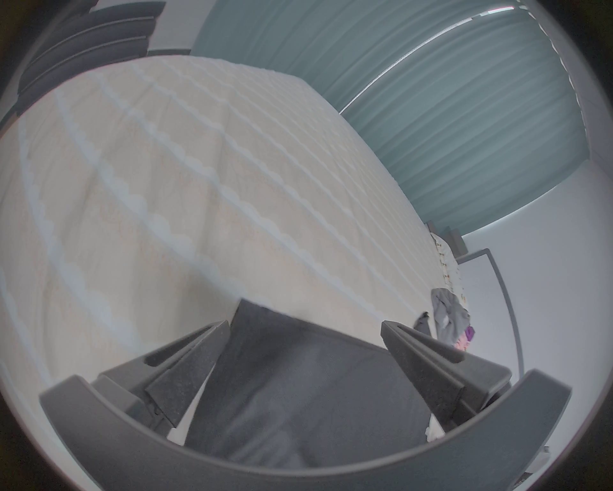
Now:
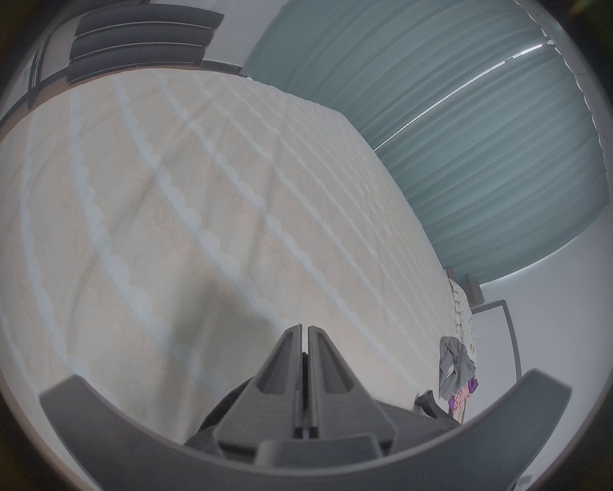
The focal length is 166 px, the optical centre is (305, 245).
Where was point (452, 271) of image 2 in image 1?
[433, 225]
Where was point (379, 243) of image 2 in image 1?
[353, 202]
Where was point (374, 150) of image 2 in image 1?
[340, 111]
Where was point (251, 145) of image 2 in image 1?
[197, 118]
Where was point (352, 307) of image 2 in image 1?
[332, 270]
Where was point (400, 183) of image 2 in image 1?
[371, 144]
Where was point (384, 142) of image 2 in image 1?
[350, 102]
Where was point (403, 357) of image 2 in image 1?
[395, 314]
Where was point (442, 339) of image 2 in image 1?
[433, 291]
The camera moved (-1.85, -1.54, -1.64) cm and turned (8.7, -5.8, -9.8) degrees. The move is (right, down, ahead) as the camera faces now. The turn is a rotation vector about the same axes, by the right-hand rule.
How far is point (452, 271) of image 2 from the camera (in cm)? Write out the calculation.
Same point in image 1: (433, 225)
Lens distortion: too large to triangulate
Estimated depth: about 132.2 cm
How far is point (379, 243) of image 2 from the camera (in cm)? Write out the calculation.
Same point in image 1: (353, 202)
Lens distortion: small
With the camera's turn undone = (353, 202) rotated by (-8.7, 5.8, 9.8) degrees = (375, 237)
Disparity in y = 237 - 243 = -6 px, too small to triangulate
Estimated depth: about 36.8 cm
